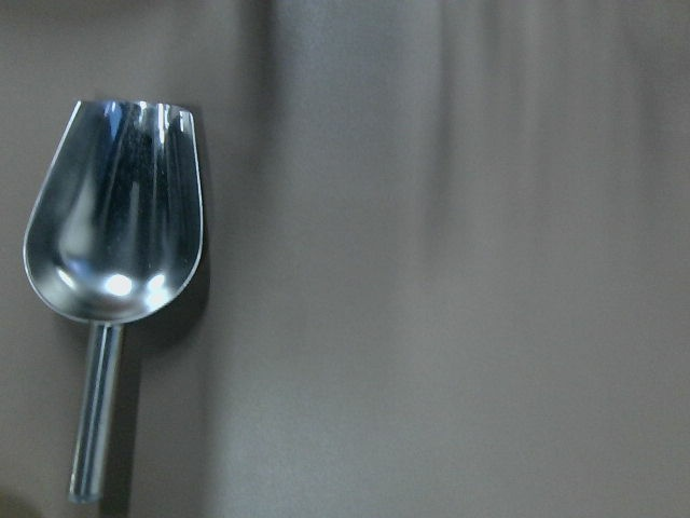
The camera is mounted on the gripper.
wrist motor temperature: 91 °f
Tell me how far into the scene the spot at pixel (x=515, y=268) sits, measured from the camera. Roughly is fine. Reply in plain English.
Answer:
Looking through the camera, the spot at pixel (x=515, y=268) is about 0.35 m away.
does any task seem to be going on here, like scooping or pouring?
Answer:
no, nothing's being done yet
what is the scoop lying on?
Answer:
a plain greyish surface
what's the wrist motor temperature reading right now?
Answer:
91 °f
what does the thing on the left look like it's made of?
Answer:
it looks like shiny metal, probably stainless steel.
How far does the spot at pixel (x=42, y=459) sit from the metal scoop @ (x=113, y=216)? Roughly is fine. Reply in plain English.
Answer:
The distance from the metal scoop @ (x=113, y=216) to the spot at pixel (x=42, y=459) is 0.16 m.
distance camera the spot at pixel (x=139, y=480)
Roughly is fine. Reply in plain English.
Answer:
The distance between the lens and the spot at pixel (x=139, y=480) is 0.32 m.
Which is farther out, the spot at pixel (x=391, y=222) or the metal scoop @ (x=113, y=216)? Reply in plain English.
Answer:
For the spot at pixel (x=391, y=222) versus the metal scoop @ (x=113, y=216), the deeper object is the spot at pixel (x=391, y=222).
